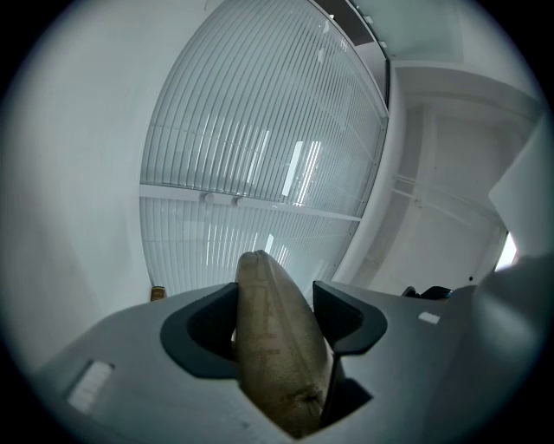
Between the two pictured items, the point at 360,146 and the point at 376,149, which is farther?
the point at 376,149

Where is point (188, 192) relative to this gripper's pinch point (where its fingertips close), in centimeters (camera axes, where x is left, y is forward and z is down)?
(25.4, 21.4, -12.8)

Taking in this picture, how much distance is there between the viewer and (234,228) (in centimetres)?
48.0

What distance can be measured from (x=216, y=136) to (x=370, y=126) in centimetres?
112.5

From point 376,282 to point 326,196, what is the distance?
7.027 ft

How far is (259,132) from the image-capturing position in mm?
389

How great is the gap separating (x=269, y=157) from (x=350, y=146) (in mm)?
608

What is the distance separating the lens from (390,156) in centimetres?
113.0

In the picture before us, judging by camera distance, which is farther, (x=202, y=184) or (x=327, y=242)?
(x=327, y=242)

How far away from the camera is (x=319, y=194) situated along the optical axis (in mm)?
692

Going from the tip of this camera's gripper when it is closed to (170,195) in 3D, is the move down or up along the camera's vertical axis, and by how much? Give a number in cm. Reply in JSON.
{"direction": "up", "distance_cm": 11.9}

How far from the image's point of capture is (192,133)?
287 millimetres

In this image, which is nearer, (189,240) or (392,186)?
(189,240)

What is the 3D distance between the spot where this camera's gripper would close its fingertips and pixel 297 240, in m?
0.64

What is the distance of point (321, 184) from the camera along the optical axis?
672mm

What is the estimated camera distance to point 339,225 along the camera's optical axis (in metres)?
1.00

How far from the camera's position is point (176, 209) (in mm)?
339

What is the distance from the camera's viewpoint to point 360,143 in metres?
0.77

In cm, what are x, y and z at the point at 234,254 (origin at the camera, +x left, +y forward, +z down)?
(17.6, 52.8, 14.8)

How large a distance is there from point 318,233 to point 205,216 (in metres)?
0.69

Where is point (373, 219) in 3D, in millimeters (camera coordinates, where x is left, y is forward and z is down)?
(-1229, 1428, 3)

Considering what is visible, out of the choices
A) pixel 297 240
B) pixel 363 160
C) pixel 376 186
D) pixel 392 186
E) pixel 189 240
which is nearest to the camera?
pixel 189 240

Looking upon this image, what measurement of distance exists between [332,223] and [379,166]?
776 mm

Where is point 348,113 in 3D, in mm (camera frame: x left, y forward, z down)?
(-426, 584, -625)

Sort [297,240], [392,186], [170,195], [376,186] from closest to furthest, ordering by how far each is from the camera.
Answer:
[170,195], [297,240], [376,186], [392,186]

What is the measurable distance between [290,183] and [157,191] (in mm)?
471

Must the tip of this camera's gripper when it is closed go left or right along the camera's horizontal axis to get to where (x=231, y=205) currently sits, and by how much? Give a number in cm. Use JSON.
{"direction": "left", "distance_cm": 16.1}
